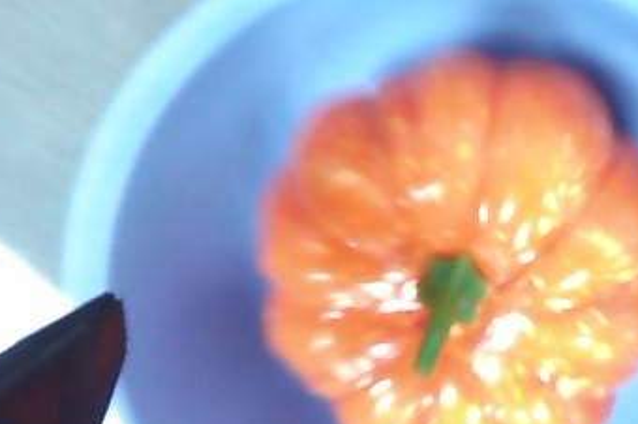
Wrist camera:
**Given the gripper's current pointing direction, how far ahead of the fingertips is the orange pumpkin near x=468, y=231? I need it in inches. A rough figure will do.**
Roughly 1 inch.

